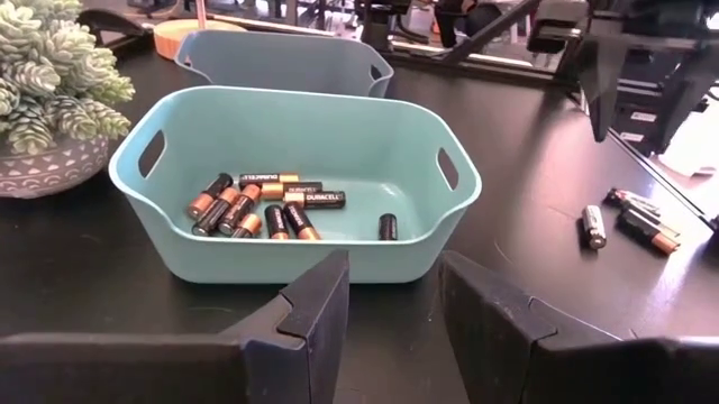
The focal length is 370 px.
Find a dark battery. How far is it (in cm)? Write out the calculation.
Position in the image: (328, 200)
Endpoints: (284, 201), (345, 199)
Span in the image = √((345 - 284)² + (201 - 199)²) = 61 px
Physical span ≈ 5.3 cm
Distance = focal length × physical span / span in the image = 370 × 5.3 / 61 = 32.1 cm
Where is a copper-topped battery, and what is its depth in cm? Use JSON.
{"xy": [198, 207], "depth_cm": 29.5}
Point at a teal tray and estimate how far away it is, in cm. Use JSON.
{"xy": [361, 144], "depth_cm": 33.3}
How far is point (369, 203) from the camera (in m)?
0.334
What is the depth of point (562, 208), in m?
0.357
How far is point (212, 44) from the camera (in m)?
0.461
